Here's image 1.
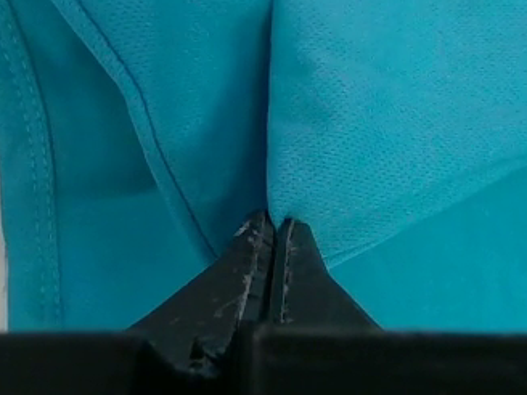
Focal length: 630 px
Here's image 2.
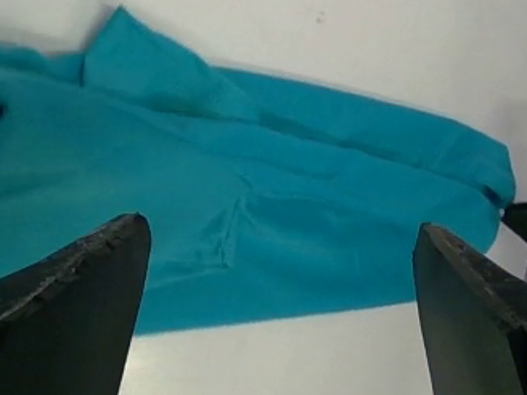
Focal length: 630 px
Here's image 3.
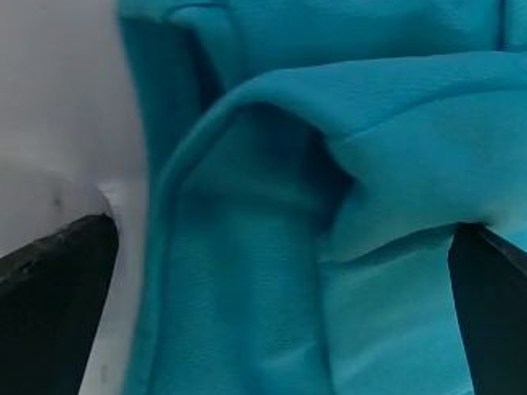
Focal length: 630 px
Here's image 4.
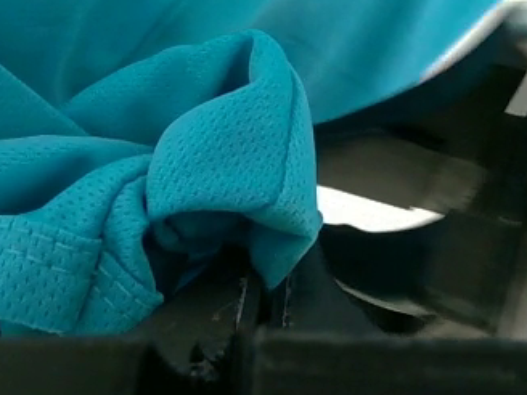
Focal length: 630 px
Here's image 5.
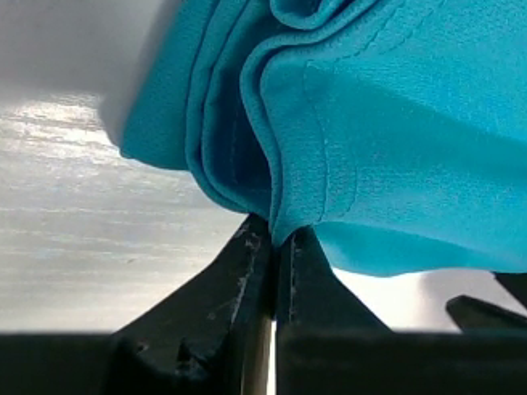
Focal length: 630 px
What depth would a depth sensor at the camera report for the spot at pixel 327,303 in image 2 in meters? Approx. 0.496 m.
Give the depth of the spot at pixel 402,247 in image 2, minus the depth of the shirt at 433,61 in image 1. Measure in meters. 0.377 m.
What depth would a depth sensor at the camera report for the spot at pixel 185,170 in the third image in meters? Approx. 0.131 m.
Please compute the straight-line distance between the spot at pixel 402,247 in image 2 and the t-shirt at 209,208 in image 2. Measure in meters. Approx. 0.272 m.
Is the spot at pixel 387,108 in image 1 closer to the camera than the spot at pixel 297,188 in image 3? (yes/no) No.
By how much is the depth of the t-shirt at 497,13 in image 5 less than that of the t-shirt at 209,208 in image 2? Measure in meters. 0.191 m.
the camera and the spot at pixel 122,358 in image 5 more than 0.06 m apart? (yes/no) No.
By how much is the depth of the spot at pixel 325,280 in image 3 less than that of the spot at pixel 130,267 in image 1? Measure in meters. 0.034 m.
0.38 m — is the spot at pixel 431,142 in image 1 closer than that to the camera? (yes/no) Yes.
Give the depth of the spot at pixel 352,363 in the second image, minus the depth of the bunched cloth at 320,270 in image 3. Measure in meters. 0.413 m.
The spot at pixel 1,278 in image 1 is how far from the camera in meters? Approx. 0.172 m.
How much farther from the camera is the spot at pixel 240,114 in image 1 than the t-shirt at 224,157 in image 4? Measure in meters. 0.062 m.
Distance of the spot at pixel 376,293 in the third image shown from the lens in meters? Approx. 0.151 m.
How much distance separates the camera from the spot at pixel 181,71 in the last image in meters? Approx. 0.150 m.
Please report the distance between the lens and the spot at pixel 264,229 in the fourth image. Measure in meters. Approx. 0.113 m.
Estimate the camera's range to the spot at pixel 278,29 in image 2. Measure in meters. Approx. 0.410 m.
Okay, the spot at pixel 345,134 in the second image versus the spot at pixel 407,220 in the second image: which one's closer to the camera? The spot at pixel 345,134 in the second image.
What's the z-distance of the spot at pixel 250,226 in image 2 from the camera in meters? Approx. 0.397 m.
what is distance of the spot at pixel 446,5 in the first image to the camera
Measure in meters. Approx. 0.194 m.
